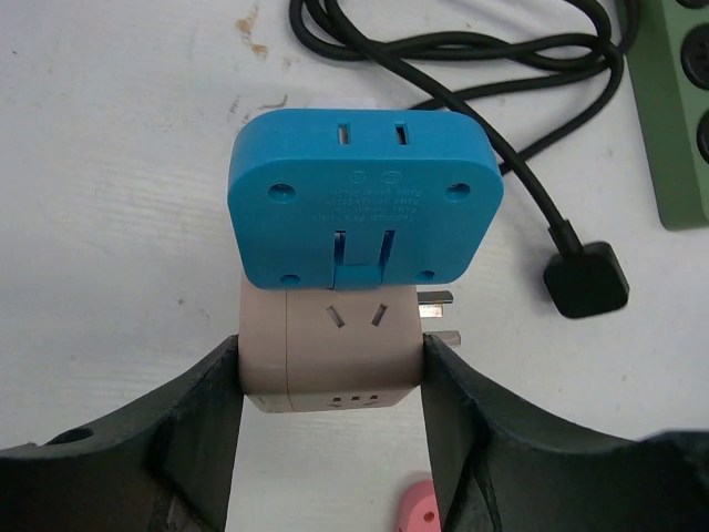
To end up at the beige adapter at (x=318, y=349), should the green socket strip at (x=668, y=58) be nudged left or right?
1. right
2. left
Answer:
2.
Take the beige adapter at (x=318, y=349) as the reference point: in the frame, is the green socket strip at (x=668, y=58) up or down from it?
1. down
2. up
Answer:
2.
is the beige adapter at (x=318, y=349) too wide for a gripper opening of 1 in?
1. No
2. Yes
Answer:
2.
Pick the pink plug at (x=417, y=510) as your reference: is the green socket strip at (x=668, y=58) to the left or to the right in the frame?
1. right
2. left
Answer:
1.
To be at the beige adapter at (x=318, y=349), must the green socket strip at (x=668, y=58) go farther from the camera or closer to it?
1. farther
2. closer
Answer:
2.
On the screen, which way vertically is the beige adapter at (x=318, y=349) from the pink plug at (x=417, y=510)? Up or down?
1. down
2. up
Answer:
2.
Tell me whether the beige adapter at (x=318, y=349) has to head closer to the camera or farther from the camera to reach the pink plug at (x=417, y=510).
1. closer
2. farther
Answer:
2.
